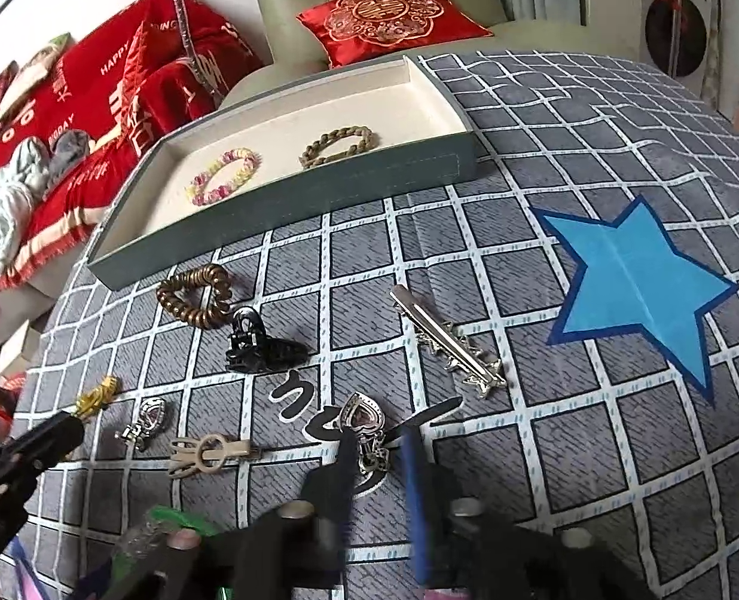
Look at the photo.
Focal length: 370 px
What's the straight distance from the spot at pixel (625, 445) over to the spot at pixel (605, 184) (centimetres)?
16.7 cm
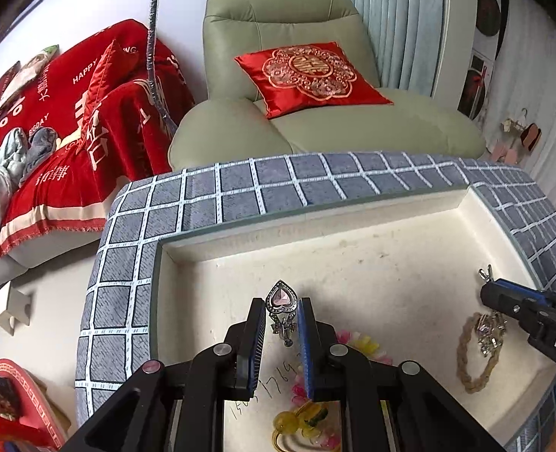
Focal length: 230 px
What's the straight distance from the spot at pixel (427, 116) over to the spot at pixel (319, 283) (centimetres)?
75.5 cm
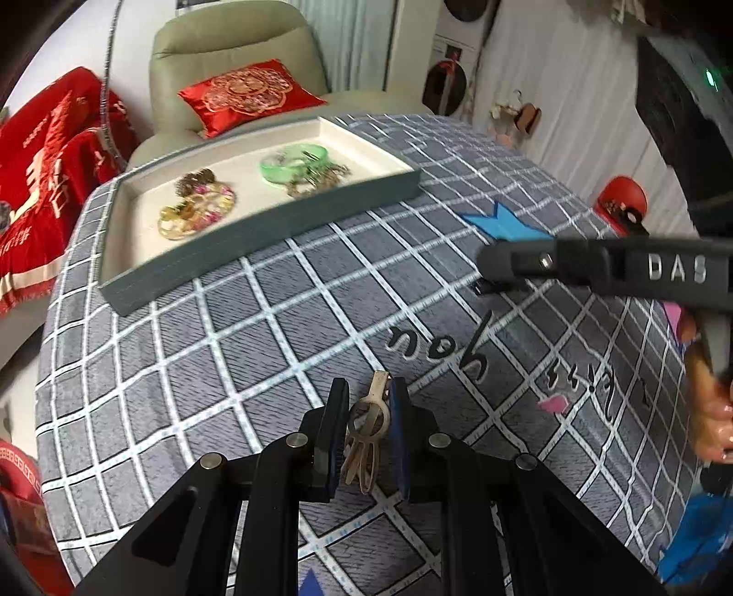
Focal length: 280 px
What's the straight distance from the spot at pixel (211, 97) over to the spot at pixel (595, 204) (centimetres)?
192.1 cm
